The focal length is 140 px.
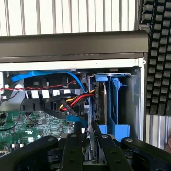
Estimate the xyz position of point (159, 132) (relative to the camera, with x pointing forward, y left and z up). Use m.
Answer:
(0.382, -0.196, -0.124)

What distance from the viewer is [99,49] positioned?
18.3cm

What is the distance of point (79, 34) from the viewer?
184 mm

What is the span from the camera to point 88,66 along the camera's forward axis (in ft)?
0.61

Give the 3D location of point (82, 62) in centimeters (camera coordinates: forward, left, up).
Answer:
(18.5, 0.4, 3.1)

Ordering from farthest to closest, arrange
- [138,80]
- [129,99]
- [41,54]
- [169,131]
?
1. [169,131]
2. [129,99]
3. [138,80]
4. [41,54]

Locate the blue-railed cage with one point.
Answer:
[118, 107]

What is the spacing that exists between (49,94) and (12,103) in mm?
153

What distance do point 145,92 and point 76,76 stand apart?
110 millimetres

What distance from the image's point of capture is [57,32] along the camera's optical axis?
1.156 ft

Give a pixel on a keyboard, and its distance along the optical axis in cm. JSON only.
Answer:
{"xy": [164, 53], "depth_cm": 33.3}

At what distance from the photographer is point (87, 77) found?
0.24m

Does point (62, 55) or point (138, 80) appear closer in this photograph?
point (62, 55)

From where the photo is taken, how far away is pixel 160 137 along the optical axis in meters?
0.38

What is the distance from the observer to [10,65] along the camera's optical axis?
18.2 centimetres

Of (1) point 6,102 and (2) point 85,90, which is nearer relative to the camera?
(2) point 85,90

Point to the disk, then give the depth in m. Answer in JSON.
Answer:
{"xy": [98, 101], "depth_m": 0.209}

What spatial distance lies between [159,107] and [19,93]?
1.126 feet

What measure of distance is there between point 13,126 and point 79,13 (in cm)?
33.3

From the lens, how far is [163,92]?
13.37 inches
